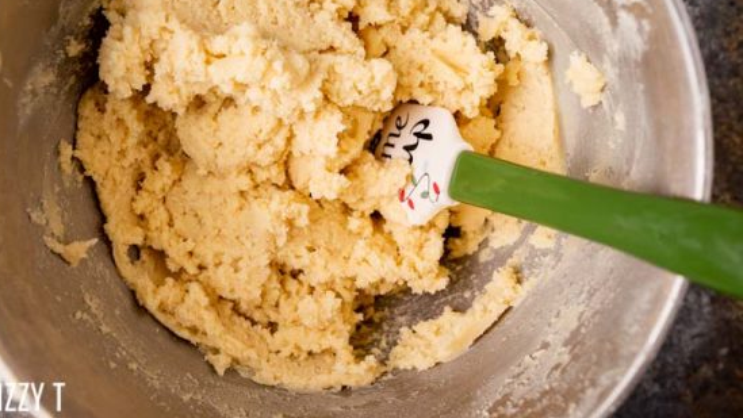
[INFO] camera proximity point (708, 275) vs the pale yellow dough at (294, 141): point (708, 275)
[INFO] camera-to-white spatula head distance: 47.0 cm
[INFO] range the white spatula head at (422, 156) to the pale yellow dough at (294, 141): 4.9 cm
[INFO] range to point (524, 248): 48.7 cm
